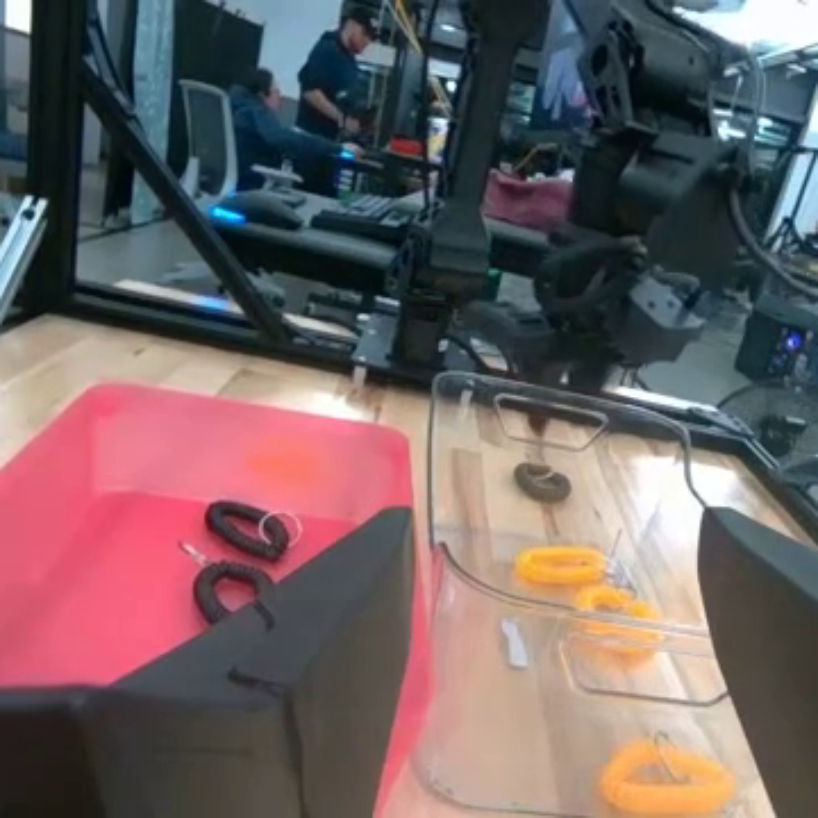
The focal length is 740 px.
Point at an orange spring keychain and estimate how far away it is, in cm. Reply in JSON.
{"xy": [557, 564], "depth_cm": 47.8}
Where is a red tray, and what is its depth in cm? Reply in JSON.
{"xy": [37, 598], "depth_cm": 34.2}
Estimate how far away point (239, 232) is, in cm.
104.1
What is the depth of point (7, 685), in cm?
29.6
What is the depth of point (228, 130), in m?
3.550
